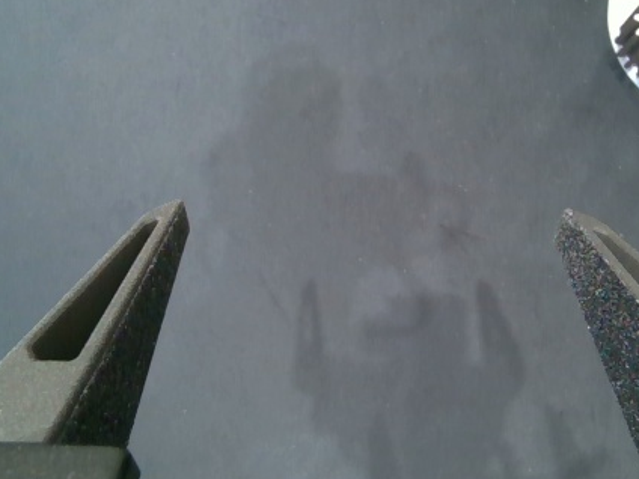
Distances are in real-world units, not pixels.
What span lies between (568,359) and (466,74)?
0.580ft

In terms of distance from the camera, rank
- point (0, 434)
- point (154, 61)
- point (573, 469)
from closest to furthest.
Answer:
point (0, 434) → point (573, 469) → point (154, 61)

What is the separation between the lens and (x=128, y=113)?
1.071 feet

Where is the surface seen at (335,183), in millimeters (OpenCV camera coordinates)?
(10, -35, 301)

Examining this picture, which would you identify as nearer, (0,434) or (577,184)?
(0,434)

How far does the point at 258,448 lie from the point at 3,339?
185 mm

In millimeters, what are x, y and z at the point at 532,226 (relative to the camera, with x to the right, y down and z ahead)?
(124, -7, 280)

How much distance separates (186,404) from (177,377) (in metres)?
0.018

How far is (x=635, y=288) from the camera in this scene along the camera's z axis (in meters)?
0.093

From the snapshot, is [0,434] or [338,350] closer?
[0,434]

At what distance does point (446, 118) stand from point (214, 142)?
14.6 centimetres

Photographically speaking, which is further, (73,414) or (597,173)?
(597,173)

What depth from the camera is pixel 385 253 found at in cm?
29.3

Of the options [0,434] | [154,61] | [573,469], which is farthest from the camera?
[154,61]

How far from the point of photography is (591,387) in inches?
10.56

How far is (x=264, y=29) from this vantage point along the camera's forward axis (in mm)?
316

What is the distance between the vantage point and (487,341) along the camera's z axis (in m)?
0.280

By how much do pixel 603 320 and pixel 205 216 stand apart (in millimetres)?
251

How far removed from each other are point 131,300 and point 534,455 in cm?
26.2

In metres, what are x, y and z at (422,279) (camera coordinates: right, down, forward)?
(0.061, 0.024, 0.288)

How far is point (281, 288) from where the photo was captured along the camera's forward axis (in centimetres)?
30.2

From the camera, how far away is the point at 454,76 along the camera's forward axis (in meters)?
0.294

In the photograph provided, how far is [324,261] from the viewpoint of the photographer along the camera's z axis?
299 millimetres
